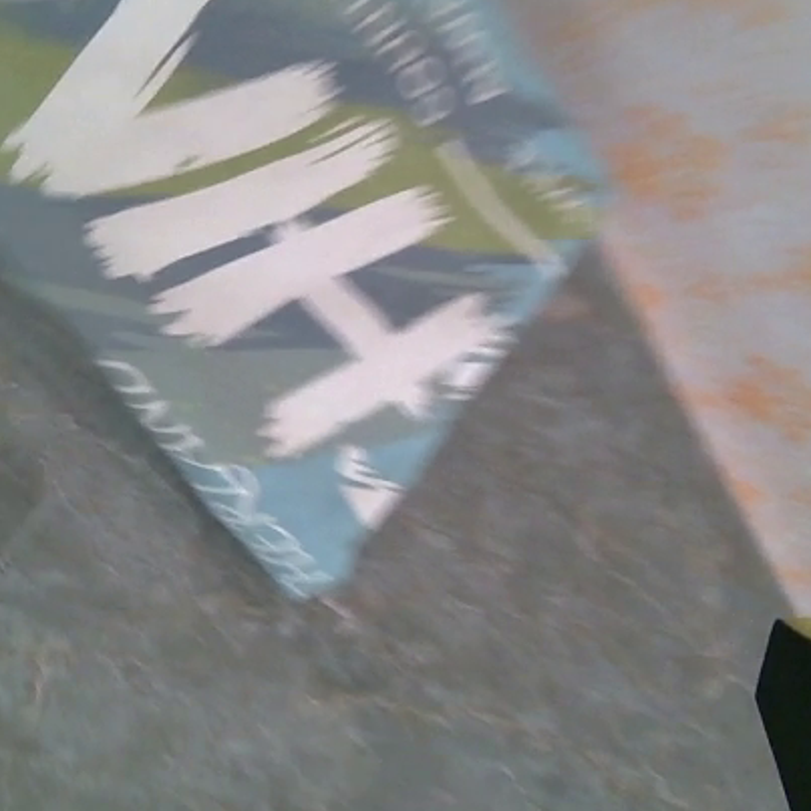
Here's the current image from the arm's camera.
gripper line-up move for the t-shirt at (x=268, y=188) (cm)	left: 3.2 / up: 1.5
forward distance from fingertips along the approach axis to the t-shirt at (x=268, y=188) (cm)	17.9
